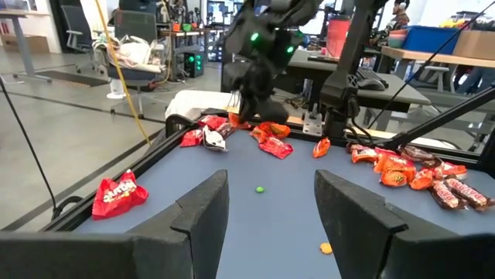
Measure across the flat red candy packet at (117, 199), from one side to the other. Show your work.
Real size ≈ 5.5 cm
Edges: (110, 179), (123, 212)
Size in pixels = √((123 − 110)² + (212 − 179)²) = 35 px
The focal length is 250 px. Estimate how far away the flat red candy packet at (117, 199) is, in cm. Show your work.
Depth = focal length × real size / size in pixels = 250 × 5.5 / 35 = 39.3 cm
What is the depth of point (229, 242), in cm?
34.3
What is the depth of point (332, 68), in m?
0.977
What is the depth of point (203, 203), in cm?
7.4
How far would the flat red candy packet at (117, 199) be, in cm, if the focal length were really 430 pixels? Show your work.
Depth = focal length × real size / size in pixels = 430 × 5.5 / 35 = 67.6 cm
